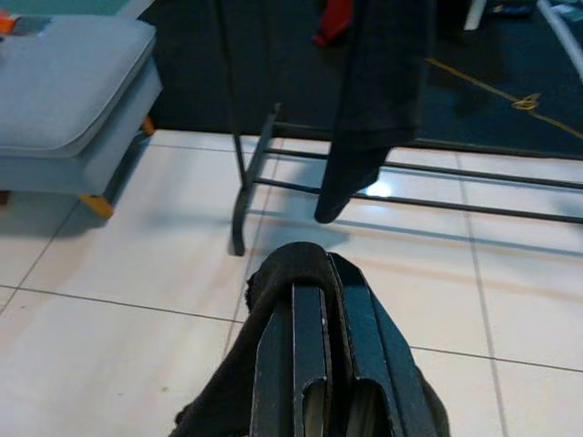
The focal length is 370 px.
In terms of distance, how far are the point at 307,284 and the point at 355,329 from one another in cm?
1.4

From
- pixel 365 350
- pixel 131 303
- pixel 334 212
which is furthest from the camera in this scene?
pixel 131 303

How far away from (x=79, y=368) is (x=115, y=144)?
0.548m

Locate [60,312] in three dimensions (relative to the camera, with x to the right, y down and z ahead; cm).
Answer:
(-57.4, 24.5, 91.8)

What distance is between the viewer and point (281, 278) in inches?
3.11

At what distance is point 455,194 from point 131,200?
97.4 cm

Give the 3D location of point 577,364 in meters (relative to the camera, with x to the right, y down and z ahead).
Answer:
(0.618, 0.323, 0.793)

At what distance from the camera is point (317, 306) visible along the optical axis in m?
0.076

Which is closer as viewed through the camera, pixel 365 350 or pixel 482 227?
pixel 365 350

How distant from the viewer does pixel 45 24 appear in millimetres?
1039

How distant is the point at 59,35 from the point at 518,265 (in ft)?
4.502

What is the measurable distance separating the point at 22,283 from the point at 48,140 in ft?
1.418

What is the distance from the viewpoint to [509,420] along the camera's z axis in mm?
737

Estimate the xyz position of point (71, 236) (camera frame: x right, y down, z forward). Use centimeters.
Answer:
(-63.2, 6.2, 106.1)

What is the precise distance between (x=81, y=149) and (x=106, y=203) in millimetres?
264

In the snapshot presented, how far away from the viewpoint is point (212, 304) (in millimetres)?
910

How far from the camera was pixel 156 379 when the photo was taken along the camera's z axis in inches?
32.04

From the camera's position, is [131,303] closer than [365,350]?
No

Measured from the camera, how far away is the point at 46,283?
968mm

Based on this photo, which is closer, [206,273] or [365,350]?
[365,350]

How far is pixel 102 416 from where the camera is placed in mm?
774

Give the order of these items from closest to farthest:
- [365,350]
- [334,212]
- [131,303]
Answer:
[365,350]
[334,212]
[131,303]

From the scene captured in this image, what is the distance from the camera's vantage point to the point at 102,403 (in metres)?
0.790
